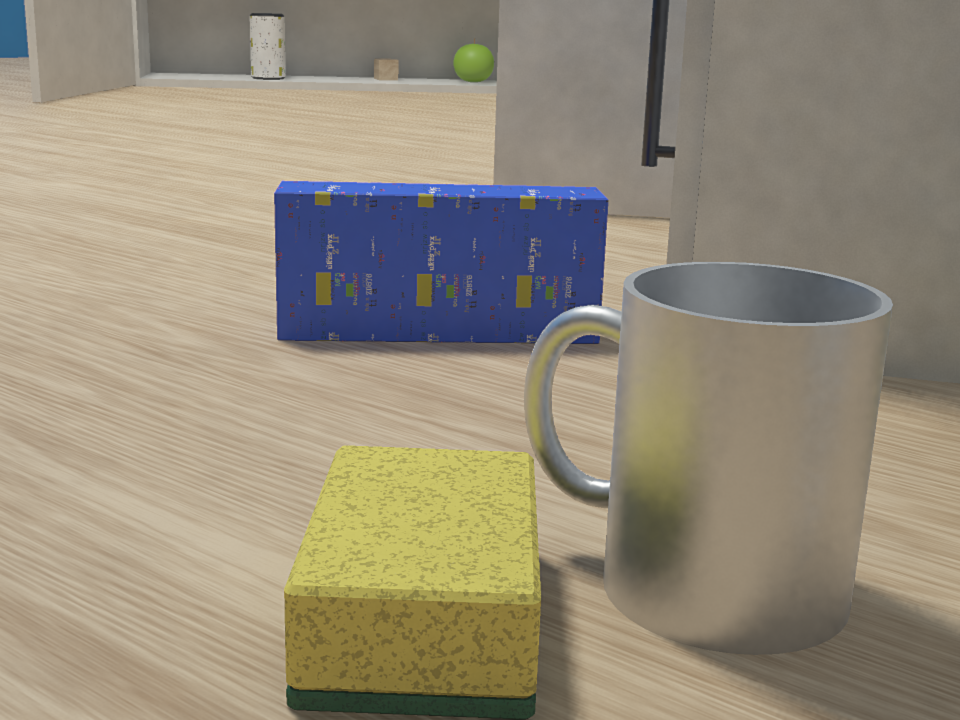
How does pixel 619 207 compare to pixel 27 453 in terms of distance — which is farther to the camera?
pixel 619 207

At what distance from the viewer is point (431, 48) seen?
242.2 cm

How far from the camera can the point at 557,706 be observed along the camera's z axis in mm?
330

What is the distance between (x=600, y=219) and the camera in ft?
2.138

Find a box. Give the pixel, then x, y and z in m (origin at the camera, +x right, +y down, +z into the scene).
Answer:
(434, 260), at (-0.025, -0.055, 0.652)

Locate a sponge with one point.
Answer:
[417, 586]

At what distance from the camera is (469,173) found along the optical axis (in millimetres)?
1289

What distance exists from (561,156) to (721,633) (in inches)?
29.26

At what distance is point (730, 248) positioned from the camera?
633mm

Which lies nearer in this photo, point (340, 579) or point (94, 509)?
point (340, 579)

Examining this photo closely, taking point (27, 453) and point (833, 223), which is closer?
point (27, 453)

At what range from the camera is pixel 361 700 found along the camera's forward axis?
1.056 ft

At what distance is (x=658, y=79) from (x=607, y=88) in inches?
9.64

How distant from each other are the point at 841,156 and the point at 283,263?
29.9 cm

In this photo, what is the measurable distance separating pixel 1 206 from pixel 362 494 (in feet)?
2.522

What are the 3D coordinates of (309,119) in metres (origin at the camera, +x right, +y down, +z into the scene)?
(-0.253, -0.357, 1.760)

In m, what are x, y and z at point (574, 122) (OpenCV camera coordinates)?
(0.083, -0.209, 1.043)

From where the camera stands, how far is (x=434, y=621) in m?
0.314

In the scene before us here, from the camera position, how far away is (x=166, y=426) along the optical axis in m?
0.528
